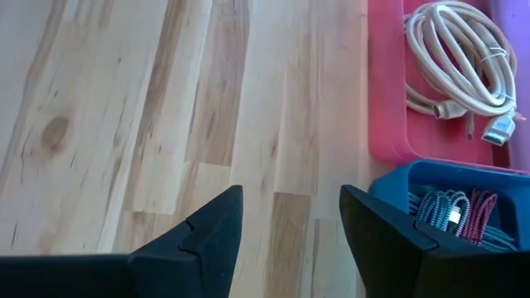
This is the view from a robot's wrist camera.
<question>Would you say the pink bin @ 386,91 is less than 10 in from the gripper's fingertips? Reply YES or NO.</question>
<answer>YES</answer>
